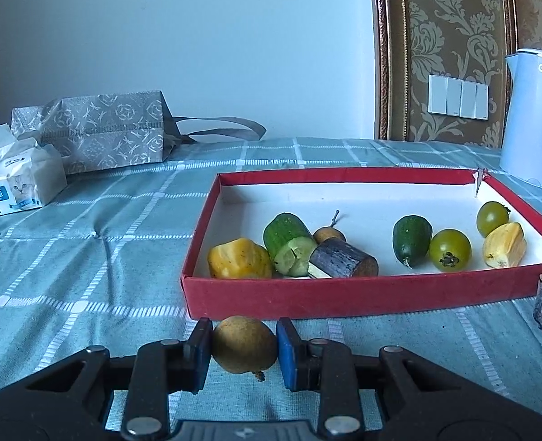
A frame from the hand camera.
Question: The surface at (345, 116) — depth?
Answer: 29.9 inches.

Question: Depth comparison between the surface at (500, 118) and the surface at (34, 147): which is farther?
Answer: The surface at (500, 118).

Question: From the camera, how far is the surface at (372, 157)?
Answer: 21.0 inches.

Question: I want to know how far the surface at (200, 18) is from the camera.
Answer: 26.4 inches.

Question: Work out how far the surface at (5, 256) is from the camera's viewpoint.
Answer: 10.9 inches.

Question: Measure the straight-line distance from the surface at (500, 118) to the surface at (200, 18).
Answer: 30.5 inches.

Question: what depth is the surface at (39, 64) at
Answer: 26.8 inches.

